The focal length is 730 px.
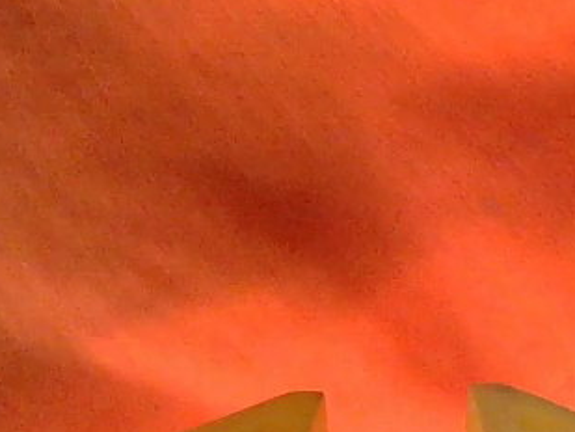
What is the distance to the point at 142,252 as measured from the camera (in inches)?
4.52

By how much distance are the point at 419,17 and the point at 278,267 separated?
0.046 metres

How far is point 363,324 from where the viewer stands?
123 mm

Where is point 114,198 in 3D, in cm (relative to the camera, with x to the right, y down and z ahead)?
(-2.5, -0.3, 11.2)

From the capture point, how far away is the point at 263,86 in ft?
0.367

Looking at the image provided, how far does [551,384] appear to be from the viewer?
0.416ft

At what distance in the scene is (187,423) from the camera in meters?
0.123

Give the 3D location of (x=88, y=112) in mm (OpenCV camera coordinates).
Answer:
(-28, -15, 109)

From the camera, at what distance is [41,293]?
11.4 cm

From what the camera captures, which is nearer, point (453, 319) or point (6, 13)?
point (6, 13)

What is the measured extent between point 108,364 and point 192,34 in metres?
0.053

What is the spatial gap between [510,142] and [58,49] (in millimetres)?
72

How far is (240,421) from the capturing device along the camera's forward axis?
8.5 cm

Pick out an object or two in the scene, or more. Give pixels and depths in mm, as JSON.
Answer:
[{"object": "t-shirt", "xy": [248, 47], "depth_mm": 110}]

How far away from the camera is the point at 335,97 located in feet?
0.375

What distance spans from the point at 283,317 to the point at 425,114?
40 mm
